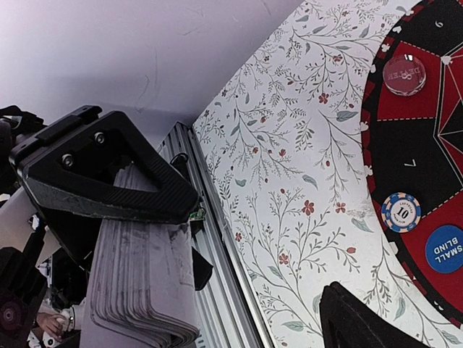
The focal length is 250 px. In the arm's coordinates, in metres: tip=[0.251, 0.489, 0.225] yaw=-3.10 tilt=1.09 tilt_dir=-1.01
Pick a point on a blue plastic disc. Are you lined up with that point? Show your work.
Blue plastic disc: at (438, 250)
Spot straight below the gripper: (236, 299)
Gap right in the picture: about 0.083 m
Gap up in the picture: about 0.010 m
Picture right, in the arm's axes = (cos(yaw), sin(yaw)) = (cos(-3.10), sin(-3.10)) = (-0.999, -0.042)
Picture up, in the arm's axes = (-sin(yaw), cos(yaw)) = (0.042, -0.999)
Move = gap right * picture right + gap up * picture up = 0.083 * (-0.999, -0.042) + 0.010 * (0.042, -0.999) = (-0.082, -0.013) m
New position = tip + move = (0.251, 0.489) + (-0.082, -0.013) = (0.169, 0.476) m
Length of the move = sqrt((-0.082)^2 + (-0.013)^2) = 0.083 m
Lined up (within 0.02 m)? 0.083 >= 0.02, so no
